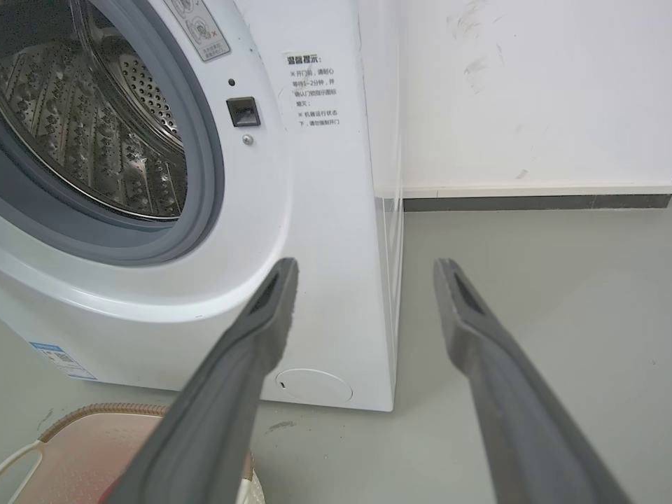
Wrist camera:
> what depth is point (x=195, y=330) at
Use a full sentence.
From the viewpoint of this photo, point (x=195, y=330) is 460 millimetres away.
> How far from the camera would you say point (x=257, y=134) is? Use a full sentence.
The image puts point (x=257, y=134) at a depth of 286 millimetres.
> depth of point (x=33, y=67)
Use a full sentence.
The image puts point (x=33, y=67) at a depth of 517 millimetres.
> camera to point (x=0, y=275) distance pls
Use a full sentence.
The depth at point (x=0, y=275) is 469 millimetres.
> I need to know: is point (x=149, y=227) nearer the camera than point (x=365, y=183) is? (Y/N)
N
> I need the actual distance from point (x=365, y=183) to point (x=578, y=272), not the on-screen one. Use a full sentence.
distance from point (x=365, y=183) to point (x=578, y=272) is roughly 667 millimetres
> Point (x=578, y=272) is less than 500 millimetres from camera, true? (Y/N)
N
